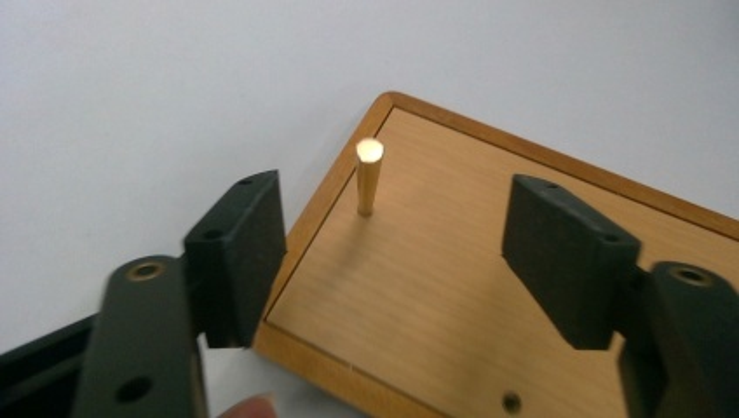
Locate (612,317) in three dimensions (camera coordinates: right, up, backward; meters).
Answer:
(0.050, -0.022, -0.077)

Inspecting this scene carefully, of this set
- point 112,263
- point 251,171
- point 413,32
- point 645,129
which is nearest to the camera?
point 112,263

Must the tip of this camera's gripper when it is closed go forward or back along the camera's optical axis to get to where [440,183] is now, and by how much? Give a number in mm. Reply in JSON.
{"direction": "forward", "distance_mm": 41}

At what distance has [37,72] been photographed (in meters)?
0.19

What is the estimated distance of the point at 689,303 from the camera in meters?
0.06

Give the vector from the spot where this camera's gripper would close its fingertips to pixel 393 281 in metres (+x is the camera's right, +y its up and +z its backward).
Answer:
(0.003, -0.029, -0.021)

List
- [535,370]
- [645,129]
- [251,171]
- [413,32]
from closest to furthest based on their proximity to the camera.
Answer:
[535,370] < [251,171] < [645,129] < [413,32]

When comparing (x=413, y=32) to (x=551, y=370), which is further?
(x=413, y=32)

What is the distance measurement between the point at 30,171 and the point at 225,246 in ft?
0.50

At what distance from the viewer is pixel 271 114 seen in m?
0.19

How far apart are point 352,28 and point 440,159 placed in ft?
0.38

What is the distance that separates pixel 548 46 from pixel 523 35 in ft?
0.05

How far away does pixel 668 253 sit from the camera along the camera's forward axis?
139 millimetres

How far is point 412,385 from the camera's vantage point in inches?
4.44

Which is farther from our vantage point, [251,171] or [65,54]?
[65,54]

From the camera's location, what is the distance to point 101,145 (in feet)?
0.56

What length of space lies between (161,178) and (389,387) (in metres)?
0.13

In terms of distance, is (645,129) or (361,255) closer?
(361,255)

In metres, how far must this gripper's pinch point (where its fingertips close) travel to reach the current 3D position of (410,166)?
0.05

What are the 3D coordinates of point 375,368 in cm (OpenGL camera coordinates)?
(0.2, -4.8, -11.5)

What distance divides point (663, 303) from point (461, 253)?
0.244 ft

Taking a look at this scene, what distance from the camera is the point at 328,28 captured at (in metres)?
0.22

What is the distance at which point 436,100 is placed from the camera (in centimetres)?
19.8

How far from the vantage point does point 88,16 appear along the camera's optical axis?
0.701 ft

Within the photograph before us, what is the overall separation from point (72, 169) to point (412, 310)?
159 millimetres

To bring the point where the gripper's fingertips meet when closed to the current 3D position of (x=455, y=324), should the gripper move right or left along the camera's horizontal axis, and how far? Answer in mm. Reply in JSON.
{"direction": "right", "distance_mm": 23}

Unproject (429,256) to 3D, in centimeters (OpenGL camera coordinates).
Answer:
(2.1, -1.7, -13.3)
